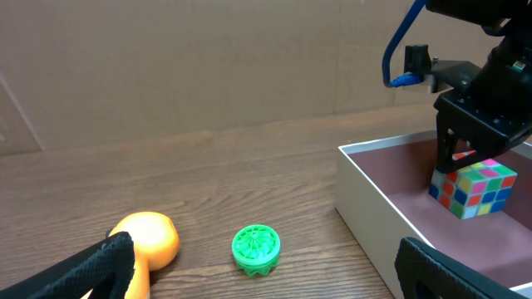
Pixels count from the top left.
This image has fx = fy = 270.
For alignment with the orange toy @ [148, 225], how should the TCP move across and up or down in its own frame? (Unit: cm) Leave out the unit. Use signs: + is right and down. -12.0, 11.6
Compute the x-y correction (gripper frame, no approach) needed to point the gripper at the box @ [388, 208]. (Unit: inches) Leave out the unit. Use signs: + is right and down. 4.1, 2.9
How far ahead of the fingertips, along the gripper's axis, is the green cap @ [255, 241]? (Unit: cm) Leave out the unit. 14.3
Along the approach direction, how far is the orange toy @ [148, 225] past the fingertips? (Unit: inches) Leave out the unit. 5.5
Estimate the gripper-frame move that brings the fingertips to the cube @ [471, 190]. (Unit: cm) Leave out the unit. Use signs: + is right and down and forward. 22.6, 9.8, 17.6
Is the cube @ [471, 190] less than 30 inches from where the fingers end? yes
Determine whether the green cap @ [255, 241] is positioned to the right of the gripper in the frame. no
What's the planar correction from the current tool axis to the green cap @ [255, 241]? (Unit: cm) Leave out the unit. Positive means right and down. -1.2, 14.0
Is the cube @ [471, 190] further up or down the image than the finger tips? up
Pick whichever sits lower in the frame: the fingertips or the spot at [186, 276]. the spot at [186, 276]
